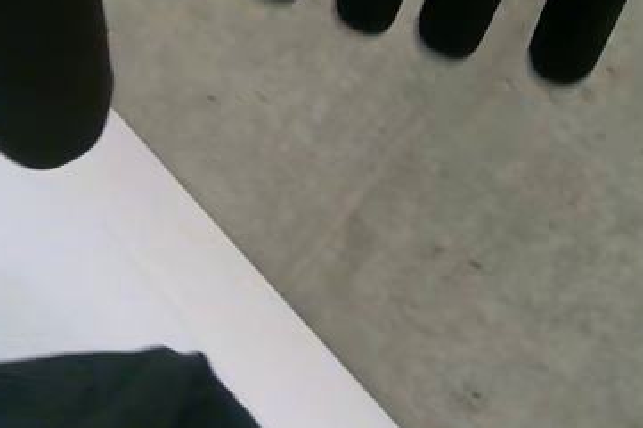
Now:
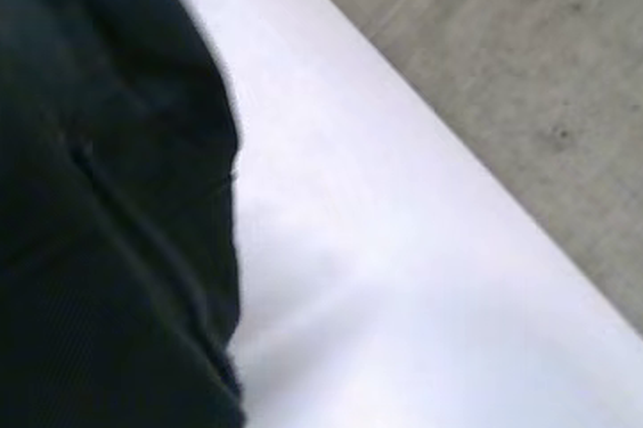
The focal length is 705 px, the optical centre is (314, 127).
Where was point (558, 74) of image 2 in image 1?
[464, 331]
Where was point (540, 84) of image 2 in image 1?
[448, 342]
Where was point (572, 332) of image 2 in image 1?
out of view
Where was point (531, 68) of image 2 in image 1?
[438, 325]
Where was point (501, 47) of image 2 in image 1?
[407, 303]
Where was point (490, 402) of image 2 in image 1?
out of view
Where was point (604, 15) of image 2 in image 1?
[502, 273]
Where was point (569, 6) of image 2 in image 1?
[468, 263]
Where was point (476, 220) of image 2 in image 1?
out of view
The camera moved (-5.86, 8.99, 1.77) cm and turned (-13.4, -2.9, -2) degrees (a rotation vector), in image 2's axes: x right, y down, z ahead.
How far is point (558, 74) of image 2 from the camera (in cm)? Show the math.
In image 1: (464, 331)
Lens distortion: small
Corrected for the turn = (464, 331) rotated by (13.4, 2.9, 2) degrees = (491, 168)
Disparity in y = 168 - 74 = 94 px
Pixels from centre = 168 - 127 = 41 px
Depth = (focal length · move down - pixels from centre · move ahead) / disparity = (705 · 8.99 - 41 · 1.77) / 94 = (6337.95 - 72.57) / 94 = 6265.38 / 94 = 66.7 cm
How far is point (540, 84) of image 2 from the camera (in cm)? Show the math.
In image 1: (448, 342)
Lens distortion: small
Corrected for the turn = (448, 342) rotated by (13.4, 2.9, 2) degrees = (474, 177)
Disparity in y = 177 - 84 = 93 px
Pixels from centre = 177 - 127 = 50 px
Depth = (focal length · move down - pixels from centre · move ahead) / disparity = (705 · 8.99 - 50 · 1.77) / 93 = (6337.95 - 88.5) / 93 = 6249.45 / 93 = 67.2 cm
